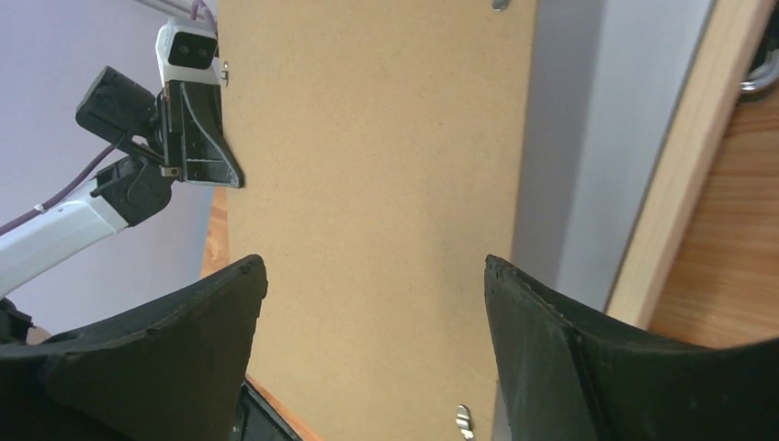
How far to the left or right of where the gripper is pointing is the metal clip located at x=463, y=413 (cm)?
right by 5.0

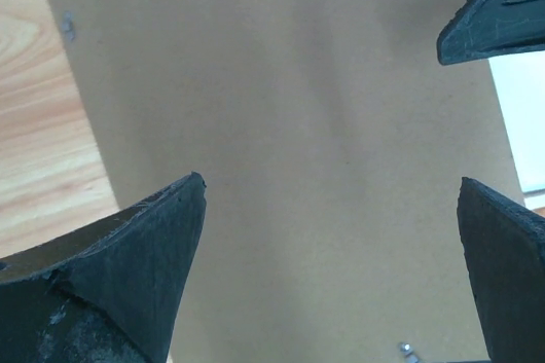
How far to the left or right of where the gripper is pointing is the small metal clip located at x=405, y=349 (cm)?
right by 5.1

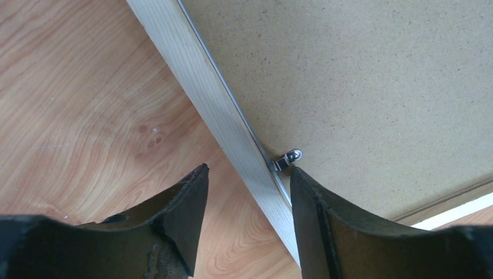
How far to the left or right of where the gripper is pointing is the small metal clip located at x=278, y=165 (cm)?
right by 1.8

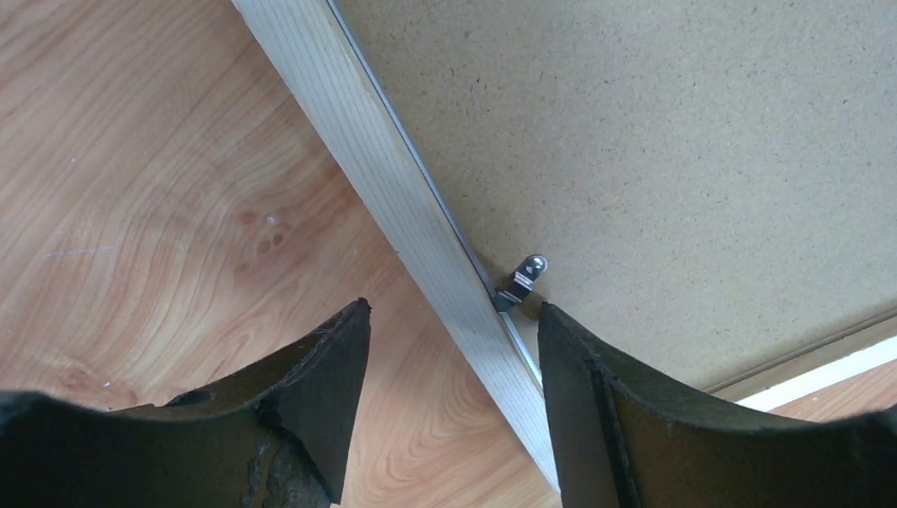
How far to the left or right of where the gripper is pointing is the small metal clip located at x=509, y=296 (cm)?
right by 1.9

